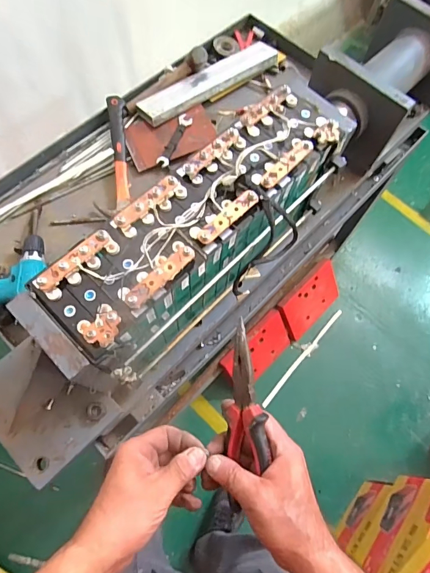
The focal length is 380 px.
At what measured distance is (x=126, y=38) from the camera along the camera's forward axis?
1.291 m

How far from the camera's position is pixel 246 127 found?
57.3cm

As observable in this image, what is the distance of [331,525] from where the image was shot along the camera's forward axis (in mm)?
1259

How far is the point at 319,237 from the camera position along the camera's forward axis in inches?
33.34

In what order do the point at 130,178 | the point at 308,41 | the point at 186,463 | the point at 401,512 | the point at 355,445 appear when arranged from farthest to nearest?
the point at 308,41 > the point at 355,445 > the point at 401,512 > the point at 130,178 > the point at 186,463

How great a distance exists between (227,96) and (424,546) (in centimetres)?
114.4

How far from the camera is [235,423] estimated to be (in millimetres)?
384

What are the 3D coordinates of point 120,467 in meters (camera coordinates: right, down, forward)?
(-0.089, 0.169, 0.357)

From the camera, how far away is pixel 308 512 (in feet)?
1.113

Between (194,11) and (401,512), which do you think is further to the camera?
(194,11)

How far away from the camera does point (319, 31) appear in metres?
1.951

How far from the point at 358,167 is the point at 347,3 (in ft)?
5.610

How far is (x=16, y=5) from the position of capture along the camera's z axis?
105.1 cm

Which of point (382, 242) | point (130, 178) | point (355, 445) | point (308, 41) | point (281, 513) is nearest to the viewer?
point (281, 513)

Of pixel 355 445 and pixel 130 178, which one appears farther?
pixel 355 445

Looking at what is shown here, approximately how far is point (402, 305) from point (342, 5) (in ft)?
5.153

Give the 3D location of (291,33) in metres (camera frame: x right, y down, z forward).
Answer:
(0.374, -1.244, 1.876)

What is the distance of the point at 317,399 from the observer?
1.423 metres

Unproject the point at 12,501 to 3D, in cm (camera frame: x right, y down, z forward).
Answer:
(-68.4, 72.7, 129.0)

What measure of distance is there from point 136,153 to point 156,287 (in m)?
0.536

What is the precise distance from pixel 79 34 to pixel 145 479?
4.342ft

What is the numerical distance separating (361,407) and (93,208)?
3.877 feet

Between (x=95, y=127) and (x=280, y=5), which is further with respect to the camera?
(x=280, y=5)
